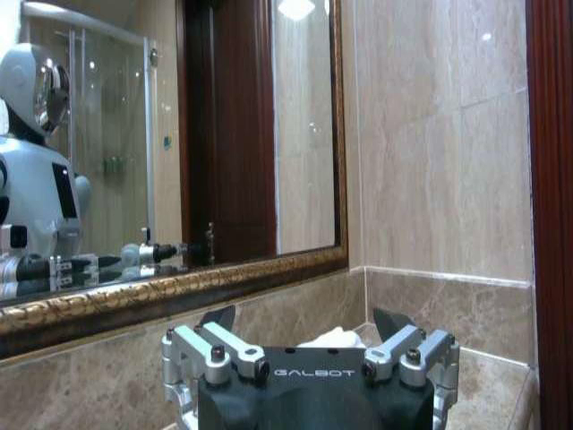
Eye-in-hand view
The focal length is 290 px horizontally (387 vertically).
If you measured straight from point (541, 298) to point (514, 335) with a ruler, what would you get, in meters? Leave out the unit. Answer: 0.07
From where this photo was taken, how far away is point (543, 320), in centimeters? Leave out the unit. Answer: 53
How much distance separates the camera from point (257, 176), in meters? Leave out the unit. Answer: 1.25
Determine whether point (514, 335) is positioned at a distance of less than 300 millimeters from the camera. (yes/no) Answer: no
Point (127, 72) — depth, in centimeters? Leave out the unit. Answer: 194
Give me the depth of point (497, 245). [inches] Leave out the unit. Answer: 24
